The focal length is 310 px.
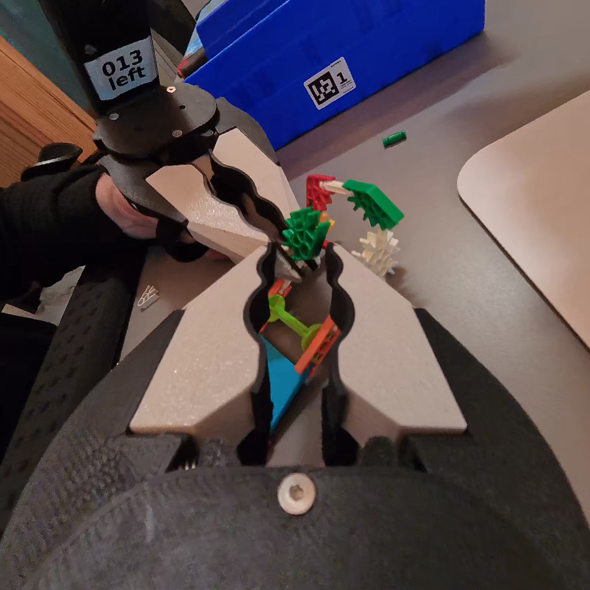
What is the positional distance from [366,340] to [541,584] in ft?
0.165

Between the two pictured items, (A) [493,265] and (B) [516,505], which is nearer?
(B) [516,505]

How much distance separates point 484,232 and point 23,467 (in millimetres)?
359

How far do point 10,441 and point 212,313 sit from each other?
0.308 metres

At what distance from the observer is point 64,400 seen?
267mm

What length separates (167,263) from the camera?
0.338 metres

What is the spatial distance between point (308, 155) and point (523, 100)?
0.559 ft

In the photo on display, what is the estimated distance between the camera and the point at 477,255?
16.4cm

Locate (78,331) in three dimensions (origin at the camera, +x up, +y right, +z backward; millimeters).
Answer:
(-34, -212, -316)

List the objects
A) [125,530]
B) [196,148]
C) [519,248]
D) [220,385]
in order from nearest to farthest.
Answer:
1. [125,530]
2. [220,385]
3. [519,248]
4. [196,148]

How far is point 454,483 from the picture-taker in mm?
56

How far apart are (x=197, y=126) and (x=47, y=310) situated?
233.5 centimetres

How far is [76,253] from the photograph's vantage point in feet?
1.175

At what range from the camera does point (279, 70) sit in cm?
26.0

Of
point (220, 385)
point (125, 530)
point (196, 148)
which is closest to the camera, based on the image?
point (125, 530)

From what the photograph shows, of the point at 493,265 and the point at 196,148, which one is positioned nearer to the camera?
the point at 493,265

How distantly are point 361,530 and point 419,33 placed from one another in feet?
1.094

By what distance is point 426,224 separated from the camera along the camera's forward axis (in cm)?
19.0

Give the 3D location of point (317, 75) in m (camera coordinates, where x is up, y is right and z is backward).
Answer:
(0.196, 0.020, -0.267)

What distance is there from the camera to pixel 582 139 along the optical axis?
15.9cm

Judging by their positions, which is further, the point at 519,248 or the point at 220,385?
the point at 519,248

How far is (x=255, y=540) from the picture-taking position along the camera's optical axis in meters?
0.047

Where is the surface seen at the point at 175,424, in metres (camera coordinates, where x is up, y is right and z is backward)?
(-0.026, -0.024, -0.065)
